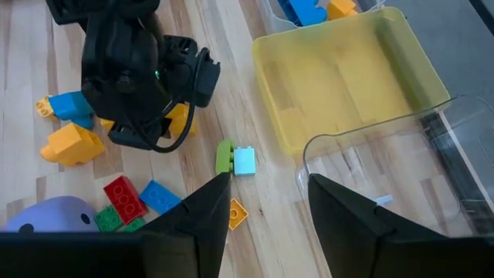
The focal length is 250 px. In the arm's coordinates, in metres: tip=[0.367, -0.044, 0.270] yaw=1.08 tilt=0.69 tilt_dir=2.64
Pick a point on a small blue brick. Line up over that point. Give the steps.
Small blue brick: at (157, 196)
Going straight down, the gripper lands at: (252, 213)
Error right in the image: about -0.141 m
Error up in the image: about 0.022 m
Image right, in the arm's axes = (cos(yaw), sin(yaw)) = (cos(1.08), sin(1.08)) = (0.471, 0.882)
Image up, in the arm's axes = (-sin(yaw), cos(yaw)) = (-0.882, 0.471)
Move = error right * image right + error up * image up = -0.141 * (0.471, 0.882) + 0.022 * (-0.882, 0.471) = (-0.086, -0.114) m
New position = tip + move = (0.367, -0.044) + (-0.086, -0.114) = (0.281, -0.158) m
Distance to move = sqrt((-0.086)^2 + (-0.114)^2) = 0.143 m
Already lined up (within 0.02 m)? 0.143 >= 0.02, so no
